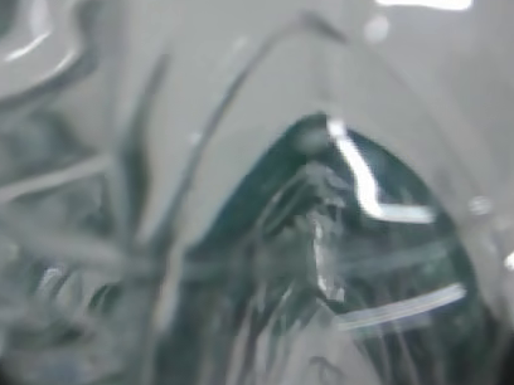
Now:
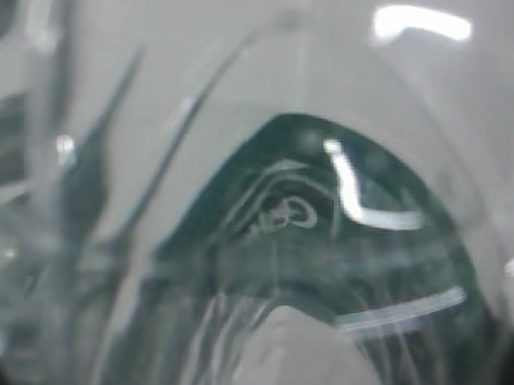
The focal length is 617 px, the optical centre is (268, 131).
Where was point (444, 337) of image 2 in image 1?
on the gripper
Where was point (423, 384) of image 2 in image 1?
on the gripper
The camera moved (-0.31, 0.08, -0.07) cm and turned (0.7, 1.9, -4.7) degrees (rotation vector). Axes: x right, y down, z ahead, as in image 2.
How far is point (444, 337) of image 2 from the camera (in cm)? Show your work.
Match in image 1: it moves with the camera, so can't triangulate
Estimated depth ~ 8.5 cm
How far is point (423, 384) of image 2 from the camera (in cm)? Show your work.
Match in image 1: it moves with the camera, so can't triangulate
Estimated depth ~ 8.8 cm
